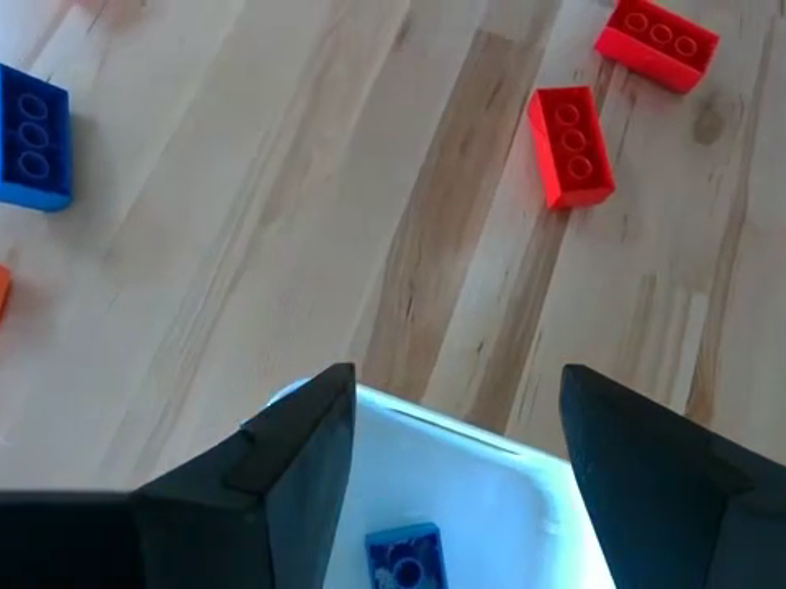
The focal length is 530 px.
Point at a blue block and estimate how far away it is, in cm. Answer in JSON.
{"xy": [27, 138], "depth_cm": 26.2}
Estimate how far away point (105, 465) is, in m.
0.247
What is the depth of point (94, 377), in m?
0.255
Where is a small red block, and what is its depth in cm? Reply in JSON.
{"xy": [649, 40], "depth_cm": 30.7}
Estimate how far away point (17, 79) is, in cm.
25.8
